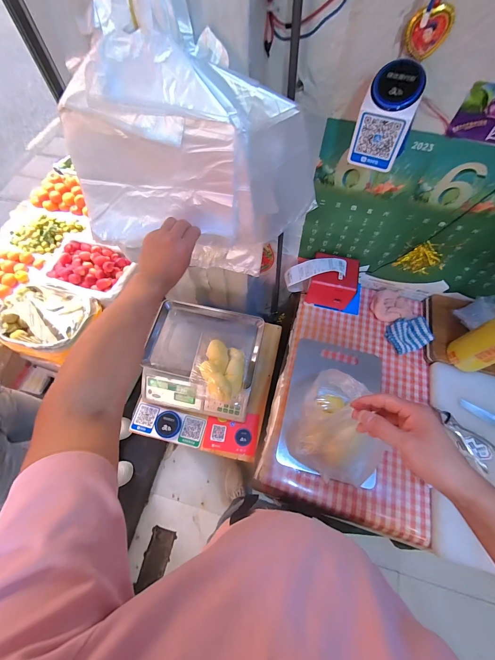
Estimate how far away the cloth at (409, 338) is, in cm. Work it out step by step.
Opposite edges: (388, 341), (428, 324)
Physical size ~ 12.5 cm
Apparent size = sqrt((428 - 388)**2 + (341 - 324)**2) = 43 px
Focal length ~ 280 px
Depth = focal length * physical size / apparent size = 280 * 12.5 / 43 = 81.4 cm
